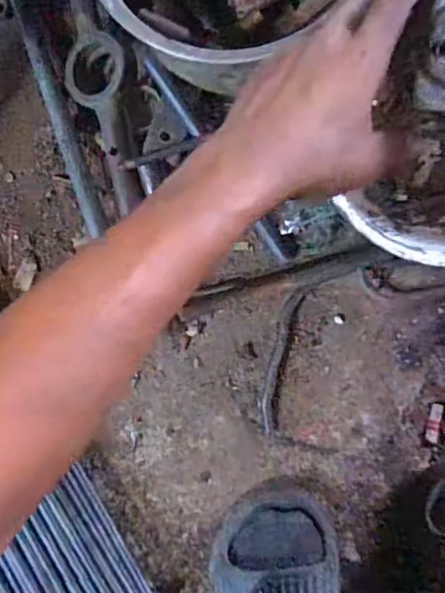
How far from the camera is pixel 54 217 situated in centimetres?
56.8

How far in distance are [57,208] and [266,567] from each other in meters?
0.387

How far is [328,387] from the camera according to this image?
542 mm

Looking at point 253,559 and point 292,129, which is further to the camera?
point 253,559

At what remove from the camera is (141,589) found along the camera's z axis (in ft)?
1.755

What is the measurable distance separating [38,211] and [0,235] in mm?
47

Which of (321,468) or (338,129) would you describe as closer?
(338,129)

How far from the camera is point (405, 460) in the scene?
53.3 cm

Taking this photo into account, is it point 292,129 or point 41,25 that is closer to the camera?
point 292,129

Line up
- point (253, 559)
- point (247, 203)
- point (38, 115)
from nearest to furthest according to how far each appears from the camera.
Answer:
point (247, 203)
point (253, 559)
point (38, 115)

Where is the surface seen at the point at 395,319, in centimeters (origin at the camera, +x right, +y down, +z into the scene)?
(15.7, 1.9, 53.6)

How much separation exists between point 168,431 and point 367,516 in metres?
0.190

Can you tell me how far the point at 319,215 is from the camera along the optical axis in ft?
1.747

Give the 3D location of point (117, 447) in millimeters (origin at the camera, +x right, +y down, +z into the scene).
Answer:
(-102, 145, 552)

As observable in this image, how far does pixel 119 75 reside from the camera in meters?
0.528

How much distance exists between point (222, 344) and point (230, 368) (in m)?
0.024

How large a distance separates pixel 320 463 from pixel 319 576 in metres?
0.090

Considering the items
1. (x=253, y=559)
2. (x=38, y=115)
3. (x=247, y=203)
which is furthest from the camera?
(x=38, y=115)

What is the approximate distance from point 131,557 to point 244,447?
0.481ft

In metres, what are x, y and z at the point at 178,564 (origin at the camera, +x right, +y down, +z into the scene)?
(-0.043, 0.248, 0.545)

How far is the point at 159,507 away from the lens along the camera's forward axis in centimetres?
55.1

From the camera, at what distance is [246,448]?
0.544 meters

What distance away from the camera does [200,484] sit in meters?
0.549
